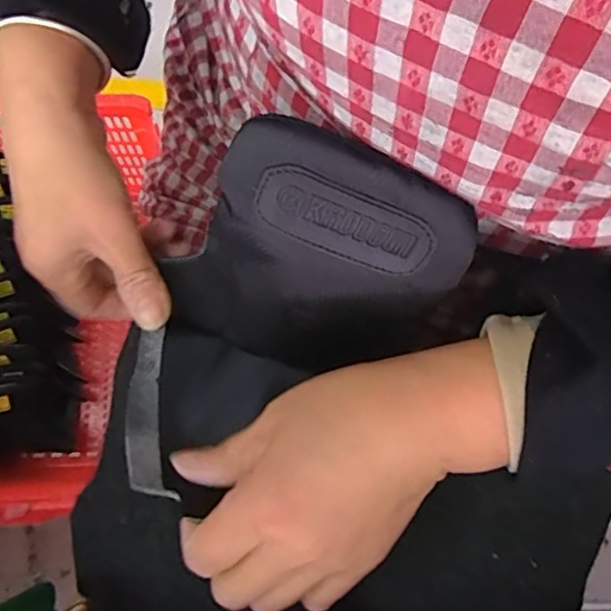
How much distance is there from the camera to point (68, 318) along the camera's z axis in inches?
37.30

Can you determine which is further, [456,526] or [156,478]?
[456,526]

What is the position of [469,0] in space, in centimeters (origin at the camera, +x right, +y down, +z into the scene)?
(4.1, -7.6, 14.6)

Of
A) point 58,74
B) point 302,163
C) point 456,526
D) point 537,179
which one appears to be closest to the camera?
point 537,179

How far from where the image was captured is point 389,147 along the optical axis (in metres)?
0.21

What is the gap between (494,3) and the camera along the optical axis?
0.474 ft

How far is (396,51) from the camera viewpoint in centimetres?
16.7

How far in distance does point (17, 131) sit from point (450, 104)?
0.21 metres

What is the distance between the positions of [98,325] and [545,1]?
3.213ft

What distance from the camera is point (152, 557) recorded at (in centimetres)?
30.3

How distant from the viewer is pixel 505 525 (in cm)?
33.9

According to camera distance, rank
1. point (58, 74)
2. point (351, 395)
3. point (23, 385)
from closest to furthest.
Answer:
point (351, 395)
point (58, 74)
point (23, 385)

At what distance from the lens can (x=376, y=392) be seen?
242mm

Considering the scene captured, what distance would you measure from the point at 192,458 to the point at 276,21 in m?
0.20

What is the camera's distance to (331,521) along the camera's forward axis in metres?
0.24

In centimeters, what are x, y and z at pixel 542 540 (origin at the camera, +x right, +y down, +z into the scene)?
(13.8, 13.7, 33.9)

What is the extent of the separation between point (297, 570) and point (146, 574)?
0.10 m

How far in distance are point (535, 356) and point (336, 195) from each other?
0.328ft

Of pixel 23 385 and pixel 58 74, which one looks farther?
pixel 23 385

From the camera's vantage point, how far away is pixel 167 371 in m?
0.31

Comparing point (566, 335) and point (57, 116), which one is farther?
point (57, 116)

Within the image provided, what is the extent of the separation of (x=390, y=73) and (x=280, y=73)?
0.311 feet

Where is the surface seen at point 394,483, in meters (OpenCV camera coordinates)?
(0.037, 0.075, 0.244)
